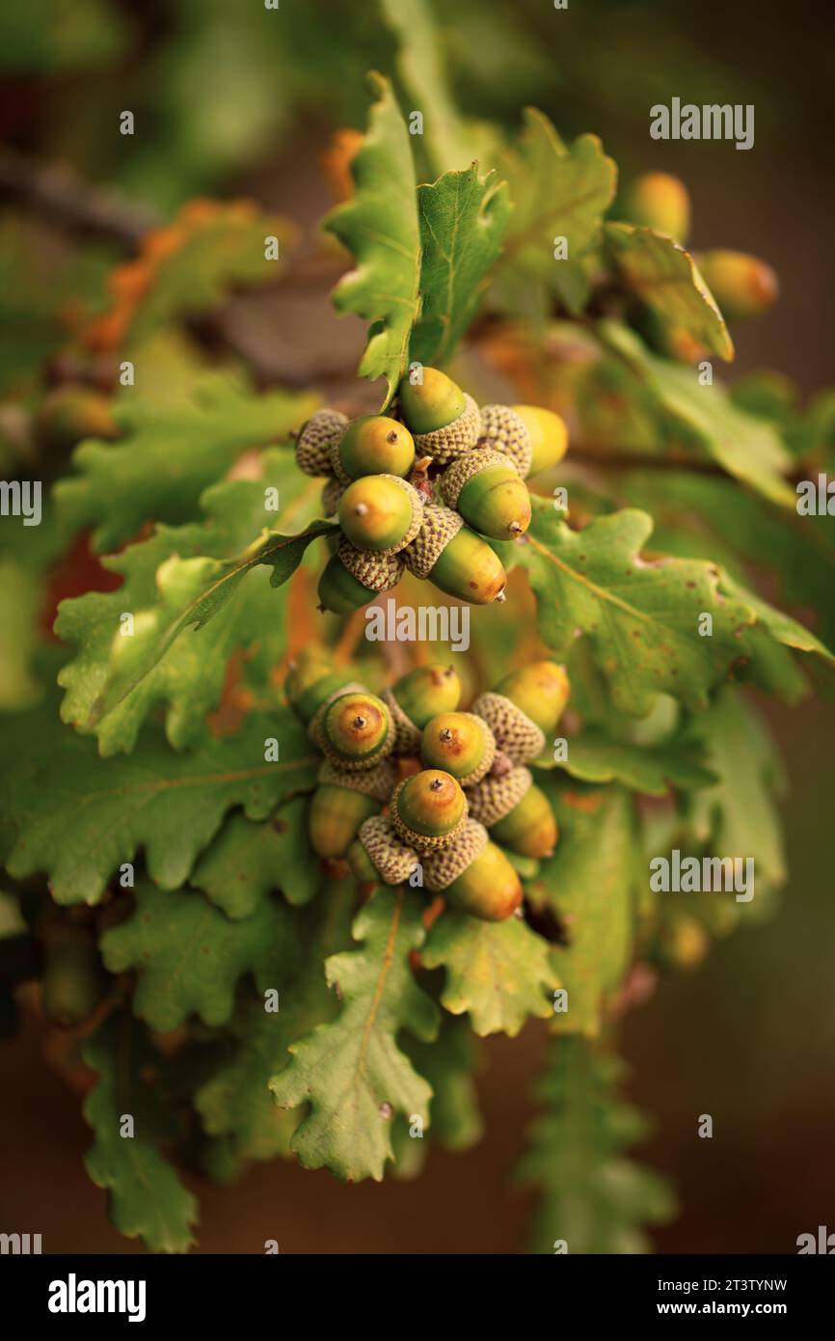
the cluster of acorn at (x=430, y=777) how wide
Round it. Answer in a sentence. Side to side, the width of the cluster of acorn at (x=430, y=777) is about 5 centimeters.
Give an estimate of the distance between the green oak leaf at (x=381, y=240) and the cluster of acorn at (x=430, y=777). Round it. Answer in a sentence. As the crow flies, the green oak leaf at (x=381, y=240) to the cluster of acorn at (x=430, y=777) is 10 centimeters.
